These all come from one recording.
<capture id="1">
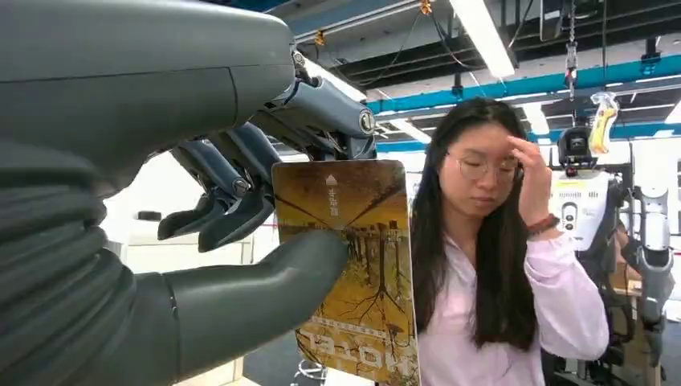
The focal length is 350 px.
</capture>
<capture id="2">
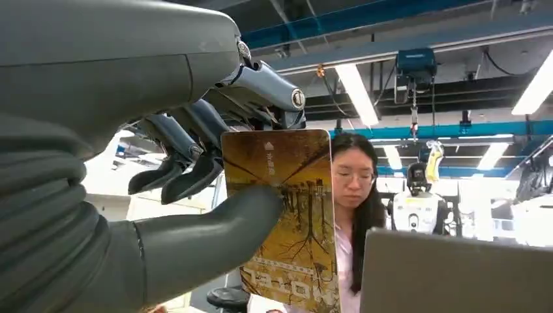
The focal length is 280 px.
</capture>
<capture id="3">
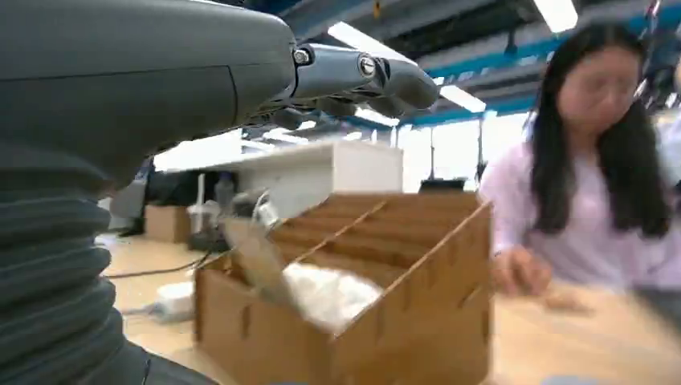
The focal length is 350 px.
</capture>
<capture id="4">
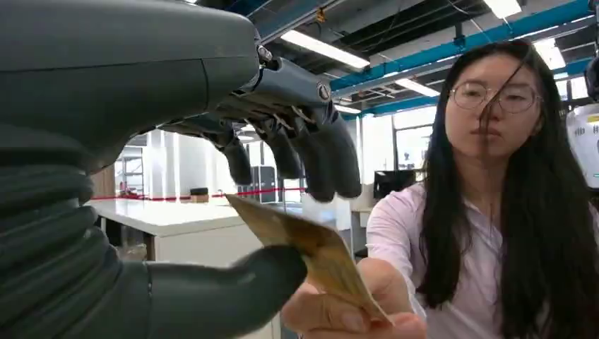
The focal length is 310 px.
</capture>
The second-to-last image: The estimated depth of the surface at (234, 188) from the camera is 114.7 cm.
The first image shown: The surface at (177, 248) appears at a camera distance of 51.5 cm.
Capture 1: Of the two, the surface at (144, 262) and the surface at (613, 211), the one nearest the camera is the surface at (144, 262).
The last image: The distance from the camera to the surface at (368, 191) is 281.4 cm.
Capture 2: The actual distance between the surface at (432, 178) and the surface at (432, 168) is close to 6.4 cm.
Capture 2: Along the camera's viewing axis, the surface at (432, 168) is 181.1 cm out.
